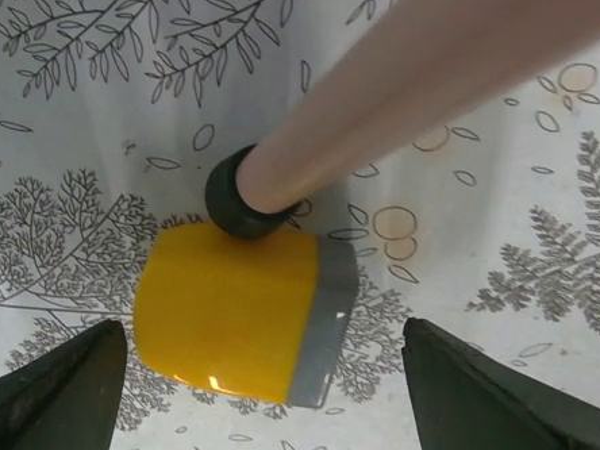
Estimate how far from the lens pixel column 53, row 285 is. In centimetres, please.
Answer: 16.0 centimetres from the camera.
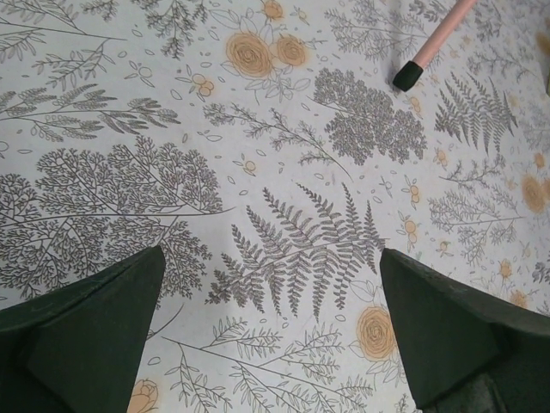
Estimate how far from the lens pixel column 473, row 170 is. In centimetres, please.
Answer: 38.9 centimetres from the camera.
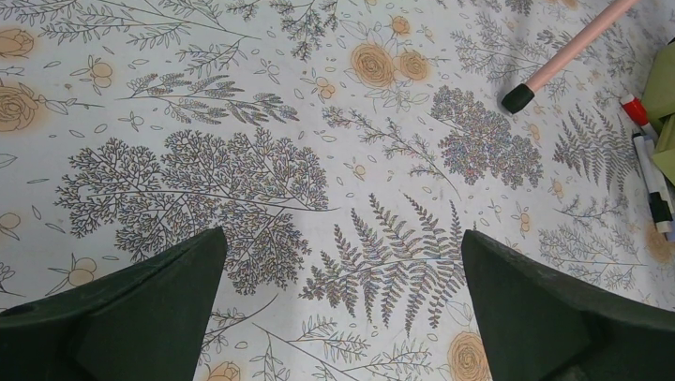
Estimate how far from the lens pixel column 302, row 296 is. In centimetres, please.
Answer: 25.4 centimetres from the camera.
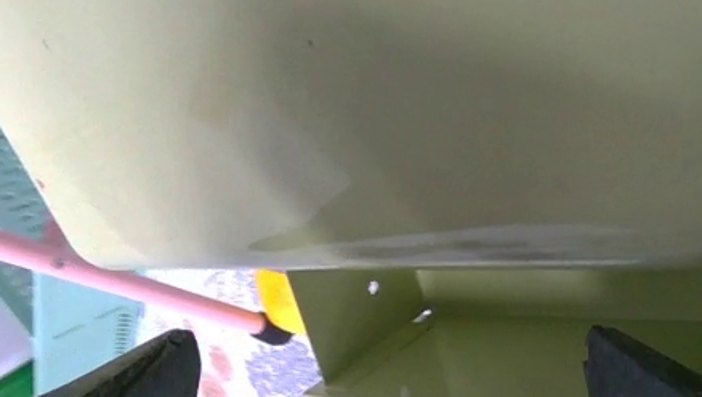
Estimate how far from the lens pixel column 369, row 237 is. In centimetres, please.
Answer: 11.2 centimetres from the camera.
